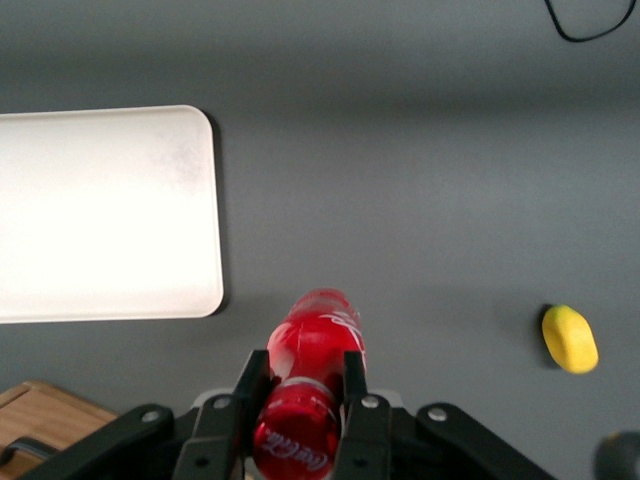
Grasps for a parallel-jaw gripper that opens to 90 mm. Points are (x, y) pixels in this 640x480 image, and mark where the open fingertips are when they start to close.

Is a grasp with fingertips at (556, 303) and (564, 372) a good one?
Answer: Yes

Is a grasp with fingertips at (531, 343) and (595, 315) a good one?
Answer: Yes

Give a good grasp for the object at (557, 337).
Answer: [[538, 356], [595, 328]]

